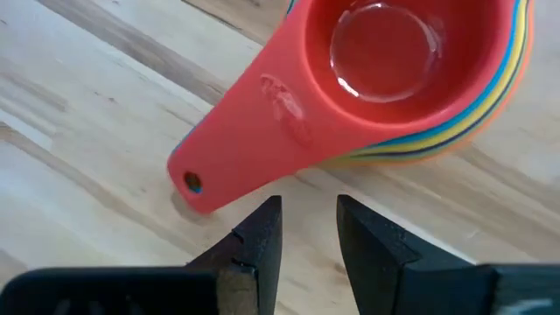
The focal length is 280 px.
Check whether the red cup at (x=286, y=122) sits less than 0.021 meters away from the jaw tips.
no
